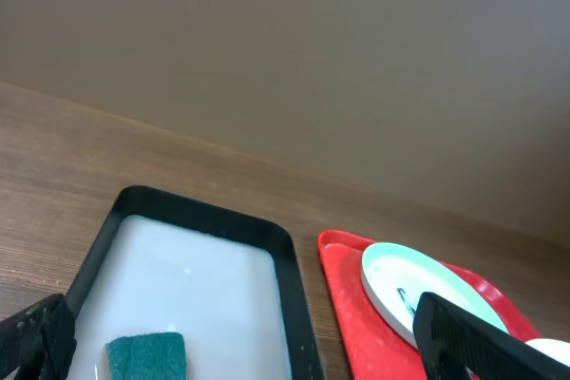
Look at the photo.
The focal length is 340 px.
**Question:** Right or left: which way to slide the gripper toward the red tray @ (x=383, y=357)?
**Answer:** right

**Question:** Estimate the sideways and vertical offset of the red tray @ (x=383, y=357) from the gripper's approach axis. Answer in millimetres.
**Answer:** right: 132 / down: 213

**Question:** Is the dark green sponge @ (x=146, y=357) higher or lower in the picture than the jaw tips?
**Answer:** Lower.

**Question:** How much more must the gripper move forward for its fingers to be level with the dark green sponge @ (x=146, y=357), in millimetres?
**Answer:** 74

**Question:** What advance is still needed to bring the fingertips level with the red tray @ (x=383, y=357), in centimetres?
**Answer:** 15.2

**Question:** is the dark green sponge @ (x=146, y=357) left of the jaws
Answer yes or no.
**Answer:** Yes.

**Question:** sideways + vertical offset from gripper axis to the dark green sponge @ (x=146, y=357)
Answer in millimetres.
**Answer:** left: 61 / down: 114

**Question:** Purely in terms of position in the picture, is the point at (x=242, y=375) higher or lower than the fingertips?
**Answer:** Lower.

